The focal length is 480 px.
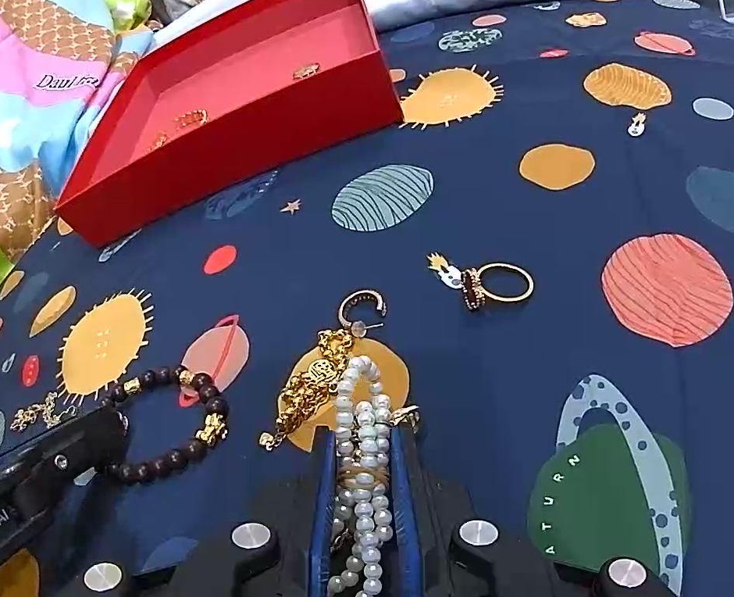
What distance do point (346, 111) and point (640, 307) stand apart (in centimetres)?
18.9

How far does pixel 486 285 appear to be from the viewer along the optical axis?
0.165 m

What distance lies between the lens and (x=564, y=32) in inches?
12.05

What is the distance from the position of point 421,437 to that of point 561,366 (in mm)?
46

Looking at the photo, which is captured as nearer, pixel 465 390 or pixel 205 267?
pixel 465 390

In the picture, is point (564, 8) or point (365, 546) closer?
point (365, 546)

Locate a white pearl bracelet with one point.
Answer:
(365, 416)

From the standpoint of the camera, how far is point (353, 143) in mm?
269

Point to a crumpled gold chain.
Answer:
(311,388)

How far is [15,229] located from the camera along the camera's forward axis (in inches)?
16.37

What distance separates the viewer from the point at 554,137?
211 millimetres

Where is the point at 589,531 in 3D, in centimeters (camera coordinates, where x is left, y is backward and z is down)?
(-5.5, -10.0, 5.6)

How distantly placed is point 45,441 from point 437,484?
13.1 cm

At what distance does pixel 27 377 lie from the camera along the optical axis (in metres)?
0.237

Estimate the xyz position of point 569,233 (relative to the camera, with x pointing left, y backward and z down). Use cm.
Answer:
(-7.5, -16.8, -2.5)

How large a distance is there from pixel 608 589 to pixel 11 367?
0.336 metres

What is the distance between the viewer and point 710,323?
12.3 centimetres

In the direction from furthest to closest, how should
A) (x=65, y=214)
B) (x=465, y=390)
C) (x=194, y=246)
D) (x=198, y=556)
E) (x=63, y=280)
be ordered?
(x=63, y=280) → (x=65, y=214) → (x=194, y=246) → (x=465, y=390) → (x=198, y=556)

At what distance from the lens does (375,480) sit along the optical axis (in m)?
0.113
